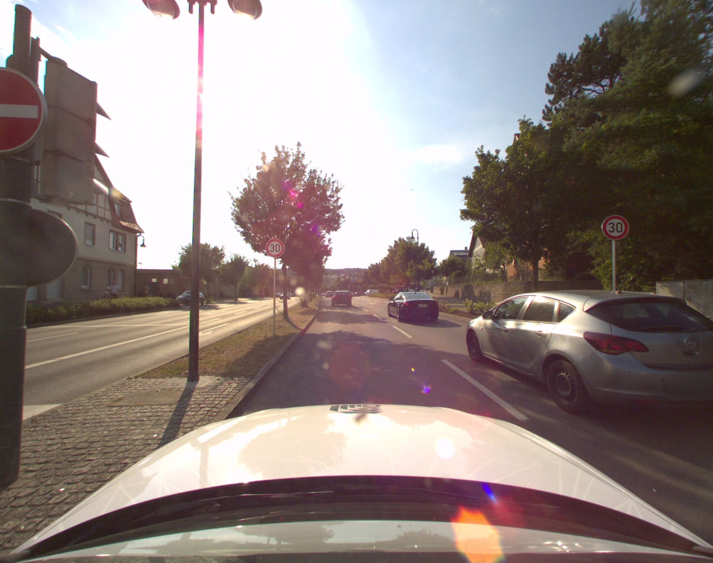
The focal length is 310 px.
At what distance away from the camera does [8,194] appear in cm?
227

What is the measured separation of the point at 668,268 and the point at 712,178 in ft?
9.20

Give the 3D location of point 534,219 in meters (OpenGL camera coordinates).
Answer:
(5.61, 1.92, -10.00)

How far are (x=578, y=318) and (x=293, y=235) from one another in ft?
36.0

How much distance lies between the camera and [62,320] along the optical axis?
50.2ft

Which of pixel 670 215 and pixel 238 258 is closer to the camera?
pixel 670 215

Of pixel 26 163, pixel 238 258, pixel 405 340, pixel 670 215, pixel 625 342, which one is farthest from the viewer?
pixel 238 258

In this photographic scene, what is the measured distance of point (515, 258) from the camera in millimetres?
11557

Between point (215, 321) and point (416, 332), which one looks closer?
point (416, 332)

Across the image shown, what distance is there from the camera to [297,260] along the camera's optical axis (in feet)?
46.7

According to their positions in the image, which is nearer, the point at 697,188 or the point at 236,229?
the point at 697,188

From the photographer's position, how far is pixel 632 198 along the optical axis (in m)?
9.38

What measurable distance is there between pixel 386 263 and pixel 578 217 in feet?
123

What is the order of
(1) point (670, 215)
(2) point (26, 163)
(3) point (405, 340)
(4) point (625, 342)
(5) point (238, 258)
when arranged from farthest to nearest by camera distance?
(5) point (238, 258)
(1) point (670, 215)
(3) point (405, 340)
(4) point (625, 342)
(2) point (26, 163)

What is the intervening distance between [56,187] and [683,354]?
579cm

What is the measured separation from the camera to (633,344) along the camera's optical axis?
3.15 meters

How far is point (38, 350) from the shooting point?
26.8 ft

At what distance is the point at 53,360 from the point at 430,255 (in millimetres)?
34446

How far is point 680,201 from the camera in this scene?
8.74 m

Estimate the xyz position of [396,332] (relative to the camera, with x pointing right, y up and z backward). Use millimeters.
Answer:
(1376, -1745, -10835)

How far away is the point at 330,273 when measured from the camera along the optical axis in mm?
59758

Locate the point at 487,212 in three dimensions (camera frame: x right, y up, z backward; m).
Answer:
(4.91, 2.54, -11.89)

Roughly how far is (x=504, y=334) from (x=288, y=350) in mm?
4830
